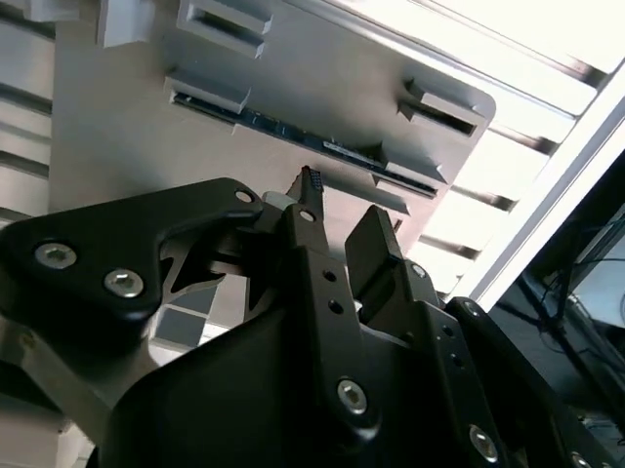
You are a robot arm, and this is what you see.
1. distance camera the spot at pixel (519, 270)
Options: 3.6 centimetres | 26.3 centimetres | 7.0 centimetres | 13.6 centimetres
26.3 centimetres
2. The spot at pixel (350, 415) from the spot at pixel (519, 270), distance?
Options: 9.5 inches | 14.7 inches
9.5 inches
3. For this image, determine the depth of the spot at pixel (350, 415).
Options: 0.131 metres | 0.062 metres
0.062 metres
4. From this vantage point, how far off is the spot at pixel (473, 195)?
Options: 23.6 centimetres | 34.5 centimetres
23.6 centimetres
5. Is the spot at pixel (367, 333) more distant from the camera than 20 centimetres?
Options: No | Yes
No
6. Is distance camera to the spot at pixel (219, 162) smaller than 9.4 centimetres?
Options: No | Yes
No
